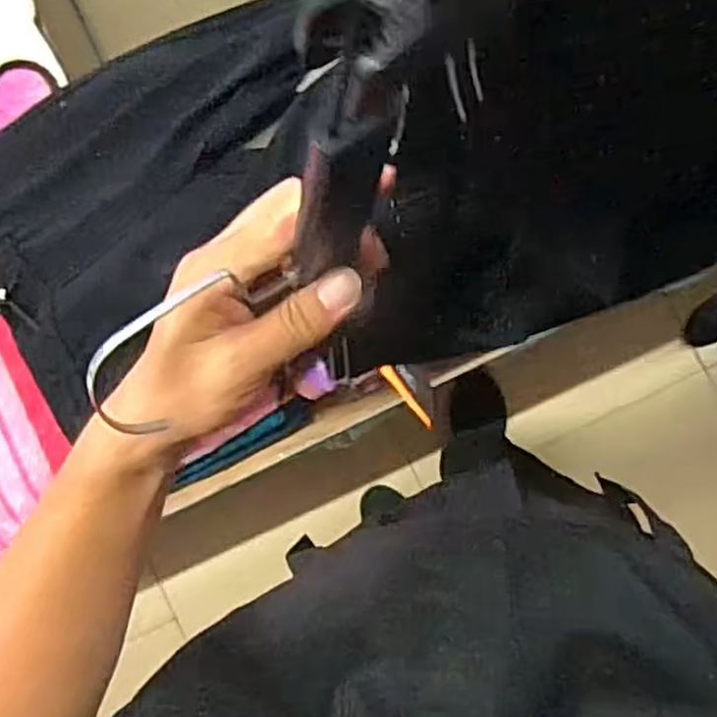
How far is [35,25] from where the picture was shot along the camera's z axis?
3.457ft

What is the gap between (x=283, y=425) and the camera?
3.344ft

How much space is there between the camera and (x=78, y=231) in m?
0.83

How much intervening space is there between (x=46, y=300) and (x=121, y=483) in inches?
22.39

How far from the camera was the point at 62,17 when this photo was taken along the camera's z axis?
4.764 feet

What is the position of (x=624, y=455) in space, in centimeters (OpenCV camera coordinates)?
(53.3, 19.7, 153.3)

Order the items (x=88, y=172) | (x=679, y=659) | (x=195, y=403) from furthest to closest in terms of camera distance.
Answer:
1. (x=88, y=172)
2. (x=679, y=659)
3. (x=195, y=403)

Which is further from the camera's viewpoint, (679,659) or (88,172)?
(88,172)

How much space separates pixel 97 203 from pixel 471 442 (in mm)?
921

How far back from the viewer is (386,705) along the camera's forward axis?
1.007ft

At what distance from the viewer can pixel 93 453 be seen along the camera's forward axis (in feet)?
1.11

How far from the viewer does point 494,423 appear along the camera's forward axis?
4.950ft

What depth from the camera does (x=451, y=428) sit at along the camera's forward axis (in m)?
1.48

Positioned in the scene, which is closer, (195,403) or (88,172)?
(195,403)

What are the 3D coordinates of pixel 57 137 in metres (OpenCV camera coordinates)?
(-0.349, -0.255, 0.826)

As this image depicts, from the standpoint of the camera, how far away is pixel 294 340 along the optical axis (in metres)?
0.31

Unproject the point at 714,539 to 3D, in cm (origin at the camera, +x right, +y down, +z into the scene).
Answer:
(69.4, 35.8, 149.6)

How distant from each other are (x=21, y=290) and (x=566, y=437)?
109.6 centimetres

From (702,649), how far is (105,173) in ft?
2.38

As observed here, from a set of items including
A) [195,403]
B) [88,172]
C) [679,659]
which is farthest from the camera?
[88,172]

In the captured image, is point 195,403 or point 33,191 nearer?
point 195,403

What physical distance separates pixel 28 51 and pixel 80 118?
0.34m

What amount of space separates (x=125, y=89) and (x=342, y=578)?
1.992 feet
